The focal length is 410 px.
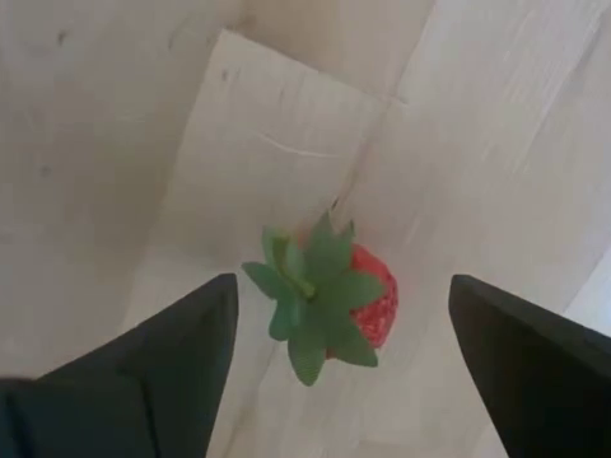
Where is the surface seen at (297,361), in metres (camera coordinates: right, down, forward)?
(-0.002, 0.032, 0.098)

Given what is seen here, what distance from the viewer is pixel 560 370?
6.3 cm

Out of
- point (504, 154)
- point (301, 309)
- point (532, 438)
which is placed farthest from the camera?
point (504, 154)

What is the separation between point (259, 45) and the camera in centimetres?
9.9

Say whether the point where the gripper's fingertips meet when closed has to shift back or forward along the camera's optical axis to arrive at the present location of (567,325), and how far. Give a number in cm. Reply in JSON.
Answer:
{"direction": "back", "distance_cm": 3.5}

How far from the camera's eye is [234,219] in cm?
11.3

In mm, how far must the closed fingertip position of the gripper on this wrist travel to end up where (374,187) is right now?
33

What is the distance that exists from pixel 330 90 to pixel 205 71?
0.031 meters

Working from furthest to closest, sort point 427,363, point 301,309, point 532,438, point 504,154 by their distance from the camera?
point 427,363 → point 504,154 → point 301,309 → point 532,438

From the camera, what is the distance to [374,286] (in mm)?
95

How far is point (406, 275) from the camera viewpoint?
0.428 ft

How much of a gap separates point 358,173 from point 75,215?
0.075 meters

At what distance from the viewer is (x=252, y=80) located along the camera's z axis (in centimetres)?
10.2

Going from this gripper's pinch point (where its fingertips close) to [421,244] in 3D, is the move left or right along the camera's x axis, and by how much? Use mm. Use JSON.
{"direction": "right", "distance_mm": 27}

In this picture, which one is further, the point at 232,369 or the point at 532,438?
the point at 232,369

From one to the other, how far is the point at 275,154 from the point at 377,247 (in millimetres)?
42

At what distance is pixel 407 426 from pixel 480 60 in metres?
0.126

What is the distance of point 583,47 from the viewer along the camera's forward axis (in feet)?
0.376

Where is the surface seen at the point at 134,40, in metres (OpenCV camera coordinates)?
(-0.039, -0.043, 0.094)

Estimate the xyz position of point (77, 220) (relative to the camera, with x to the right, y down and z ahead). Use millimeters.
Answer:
(-59, -2, 105)

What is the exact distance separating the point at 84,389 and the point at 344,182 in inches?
3.23

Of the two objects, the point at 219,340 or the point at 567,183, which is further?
the point at 567,183

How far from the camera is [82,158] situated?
0.100 meters

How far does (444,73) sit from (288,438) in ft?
0.418

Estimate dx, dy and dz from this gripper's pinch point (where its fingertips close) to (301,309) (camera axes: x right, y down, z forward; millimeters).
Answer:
(-10, 1, -11)

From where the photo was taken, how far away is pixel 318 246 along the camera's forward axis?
10.5 centimetres

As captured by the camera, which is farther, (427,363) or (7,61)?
(427,363)
